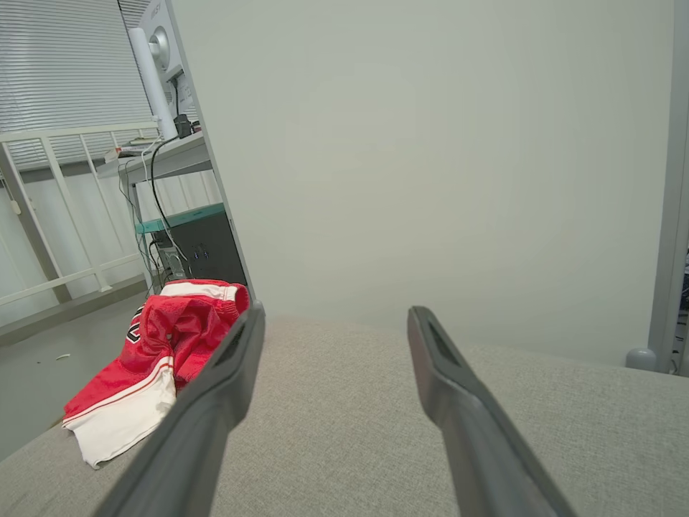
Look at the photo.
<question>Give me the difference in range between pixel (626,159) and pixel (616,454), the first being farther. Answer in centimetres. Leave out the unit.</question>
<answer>26.1</answer>
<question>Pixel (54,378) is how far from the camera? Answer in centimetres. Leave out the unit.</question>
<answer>147.5</answer>
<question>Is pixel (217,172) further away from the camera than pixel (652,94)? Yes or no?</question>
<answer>Yes</answer>
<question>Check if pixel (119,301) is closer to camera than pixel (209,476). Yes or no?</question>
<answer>No</answer>
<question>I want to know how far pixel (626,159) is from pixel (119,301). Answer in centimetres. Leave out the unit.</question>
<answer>266.7</answer>
